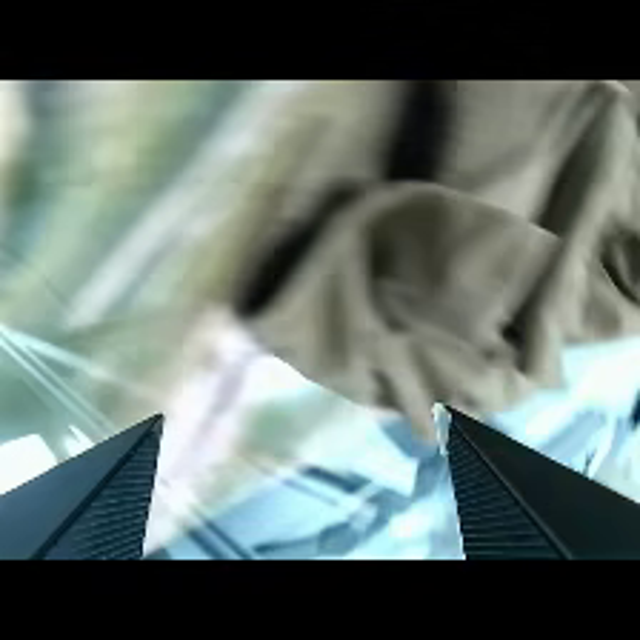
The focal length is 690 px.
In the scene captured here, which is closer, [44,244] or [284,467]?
[44,244]

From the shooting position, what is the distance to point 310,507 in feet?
1.225

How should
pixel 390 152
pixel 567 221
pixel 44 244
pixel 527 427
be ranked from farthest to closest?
pixel 527 427 → pixel 567 221 → pixel 390 152 → pixel 44 244

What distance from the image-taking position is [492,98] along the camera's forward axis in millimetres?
313

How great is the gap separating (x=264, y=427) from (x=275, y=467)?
32mm

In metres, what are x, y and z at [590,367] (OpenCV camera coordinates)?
(0.295, 0.037, 0.693)

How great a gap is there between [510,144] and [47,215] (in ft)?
0.759

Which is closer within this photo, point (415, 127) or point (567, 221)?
point (415, 127)

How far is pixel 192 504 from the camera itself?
0.969ft

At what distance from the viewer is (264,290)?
0.886ft

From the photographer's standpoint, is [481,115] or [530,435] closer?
[481,115]

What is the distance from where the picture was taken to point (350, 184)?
276 mm

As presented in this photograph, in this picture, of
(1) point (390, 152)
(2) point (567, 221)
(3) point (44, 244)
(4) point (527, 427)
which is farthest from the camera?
(4) point (527, 427)

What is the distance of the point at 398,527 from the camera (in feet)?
1.532

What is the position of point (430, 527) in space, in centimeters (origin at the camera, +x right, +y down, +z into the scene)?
(9.7, 14.5, 50.7)

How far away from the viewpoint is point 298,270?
0.275 metres

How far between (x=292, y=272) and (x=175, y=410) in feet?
0.232

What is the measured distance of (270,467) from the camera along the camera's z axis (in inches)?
12.91

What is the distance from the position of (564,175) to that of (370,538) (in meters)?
0.252

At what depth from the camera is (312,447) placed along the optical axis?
0.349 m

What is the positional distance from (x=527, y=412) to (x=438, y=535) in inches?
5.74

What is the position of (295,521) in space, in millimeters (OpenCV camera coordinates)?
(-1, 103, 370)

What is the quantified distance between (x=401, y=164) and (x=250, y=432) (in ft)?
0.438
